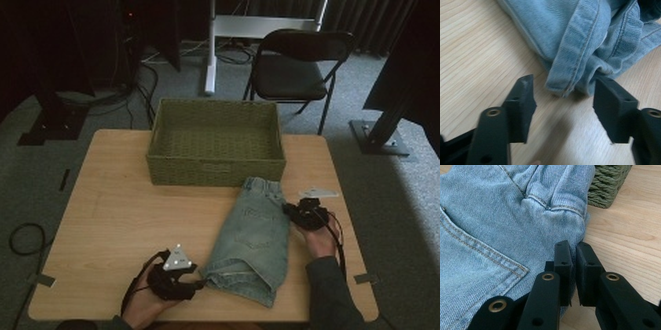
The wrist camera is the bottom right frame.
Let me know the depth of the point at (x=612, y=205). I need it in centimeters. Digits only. 17.8
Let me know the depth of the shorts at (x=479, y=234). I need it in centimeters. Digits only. 16.0
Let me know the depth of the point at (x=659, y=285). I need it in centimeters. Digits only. 12.5
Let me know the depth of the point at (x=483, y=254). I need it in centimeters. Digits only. 14.8
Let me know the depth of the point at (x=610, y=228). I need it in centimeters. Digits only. 16.1
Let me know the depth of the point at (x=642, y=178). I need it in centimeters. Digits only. 19.7
